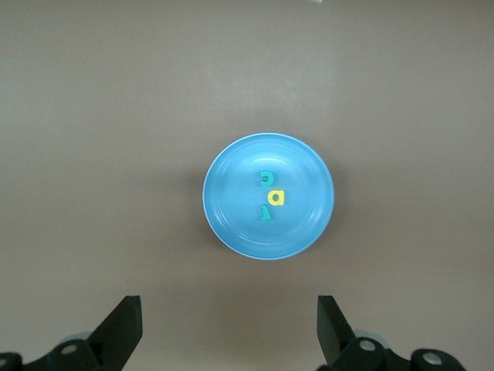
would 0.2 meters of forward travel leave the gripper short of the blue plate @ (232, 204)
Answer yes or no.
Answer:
yes
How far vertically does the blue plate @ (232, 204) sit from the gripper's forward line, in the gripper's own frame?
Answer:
up by 0.010 meters
